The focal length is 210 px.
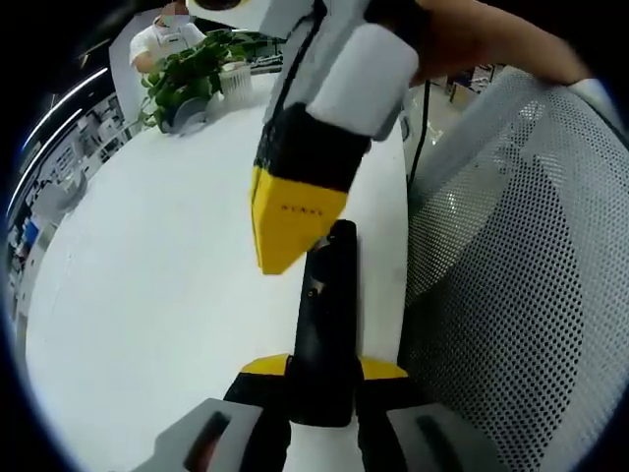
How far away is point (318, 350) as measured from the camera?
106 millimetres

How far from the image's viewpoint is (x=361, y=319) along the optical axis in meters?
0.14

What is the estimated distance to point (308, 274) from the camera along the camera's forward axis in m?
0.13

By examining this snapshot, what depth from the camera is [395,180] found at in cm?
22.2

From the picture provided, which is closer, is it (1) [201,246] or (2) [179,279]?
(2) [179,279]

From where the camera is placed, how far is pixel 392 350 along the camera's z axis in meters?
0.12

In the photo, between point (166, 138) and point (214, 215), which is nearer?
point (214, 215)

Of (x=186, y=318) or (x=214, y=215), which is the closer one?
(x=186, y=318)

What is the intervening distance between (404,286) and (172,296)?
0.638 feet

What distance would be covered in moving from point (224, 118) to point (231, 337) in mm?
506

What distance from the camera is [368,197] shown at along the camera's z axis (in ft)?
0.67

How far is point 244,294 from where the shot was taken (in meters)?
0.15

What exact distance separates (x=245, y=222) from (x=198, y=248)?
53mm

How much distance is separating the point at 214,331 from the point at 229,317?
0.055ft

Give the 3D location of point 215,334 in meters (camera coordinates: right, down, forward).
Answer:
(-0.080, 0.060, 0.128)

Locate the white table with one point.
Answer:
[147, 295]

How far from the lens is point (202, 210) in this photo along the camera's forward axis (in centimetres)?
19.9

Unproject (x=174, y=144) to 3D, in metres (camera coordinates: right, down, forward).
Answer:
(-0.352, -0.251, 0.338)
